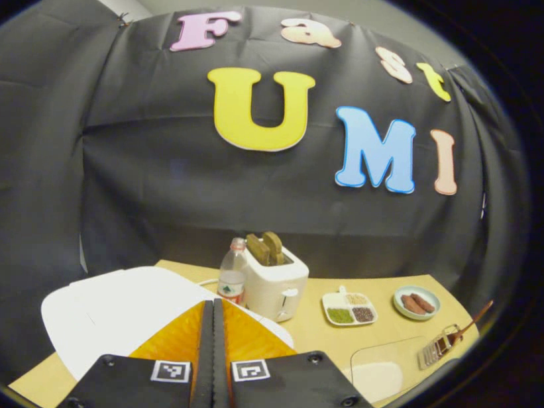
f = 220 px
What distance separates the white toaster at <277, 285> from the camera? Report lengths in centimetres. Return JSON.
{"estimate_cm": 41.1}
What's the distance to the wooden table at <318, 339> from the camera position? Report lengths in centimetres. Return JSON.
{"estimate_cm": 40.8}
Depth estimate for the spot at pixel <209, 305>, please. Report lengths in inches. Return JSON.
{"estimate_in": 5.1}
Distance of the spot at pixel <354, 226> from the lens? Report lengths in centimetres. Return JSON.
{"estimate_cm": 70.4}
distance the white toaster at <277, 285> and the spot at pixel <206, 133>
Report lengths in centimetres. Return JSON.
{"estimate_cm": 53.5}
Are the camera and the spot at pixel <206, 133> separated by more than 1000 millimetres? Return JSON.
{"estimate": false}
